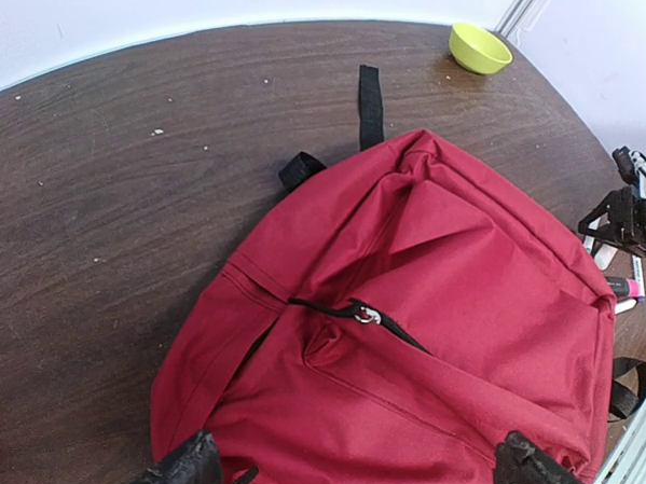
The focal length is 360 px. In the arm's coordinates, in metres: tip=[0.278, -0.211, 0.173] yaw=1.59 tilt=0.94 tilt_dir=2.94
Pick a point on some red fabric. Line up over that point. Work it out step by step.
Red fabric: pixel (356, 423)
Spot straight below the gripper: (299, 446)
Error right in the image ≈ 0.034 m
Error up in the image ≈ 0.015 m
Image right, in the arm's axes = (cos(yaw), sin(yaw)) = (cos(1.59), sin(1.59)) = (-0.019, 1.000)
Image up, in the arm's axes = (-sin(yaw), cos(yaw)) = (-1.000, -0.019)
Move = error right * image right + error up * image up = 0.034 * (-0.019, 1.000) + 0.015 * (-1.000, -0.019) = (-0.016, 0.034) m
Goal = tip + move = (0.278, -0.211) + (-0.016, 0.034) = (0.262, -0.177) m
Length of the move = sqrt((-0.016)^2 + 0.034^2) = 0.038 m
Lined up before moving (within 0.02 m)? 0.038 >= 0.02, so no
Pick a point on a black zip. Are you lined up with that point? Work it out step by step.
Black zip: pixel (358, 310)
Spot straight below the gripper: (299, 446)
Error right in the image ≈ 0.026 m
Error up in the image ≈ 0.078 m
Image right, in the arm's axes = (cos(yaw), sin(yaw)) = (cos(1.59), sin(1.59)) = (-0.019, 1.000)
Image up, in the arm's axes = (-sin(yaw), cos(yaw)) = (-1.000, -0.019)
Move = error right * image right + error up * image up = 0.026 * (-0.019, 1.000) + 0.078 * (-1.000, -0.019) = (-0.078, 0.025) m
Goal = tip + move = (0.278, -0.211) + (-0.078, 0.025) = (0.200, -0.186) m
Length of the move = sqrt((-0.078)^2 + 0.025^2) = 0.082 m
Lined up (within 0.02 m)? 0.082 >= 0.02, so no
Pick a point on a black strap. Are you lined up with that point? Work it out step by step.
Black strap: pixel (627, 402)
Spot straight below the gripper: (299, 446)
Error right in the image ≈ 0.322 m
Error up in the image ≈ 0.014 m
Image right, in the arm's axes = (cos(yaw), sin(yaw)) = (cos(1.59), sin(1.59)) = (-0.019, 1.000)
Image up, in the arm's axes = (-sin(yaw), cos(yaw)) = (-1.000, -0.019)
Move = error right * image right + error up * image up = 0.322 * (-0.019, 1.000) + 0.014 * (-1.000, -0.019) = (-0.020, 0.322) m
Goal = tip + move = (0.278, -0.211) + (-0.020, 0.322) = (0.258, 0.111) m
Length of the move = sqrt((-0.020)^2 + 0.322^2) = 0.323 m
Lined up (within 0.02 m)? 0.323 >= 0.02, so no
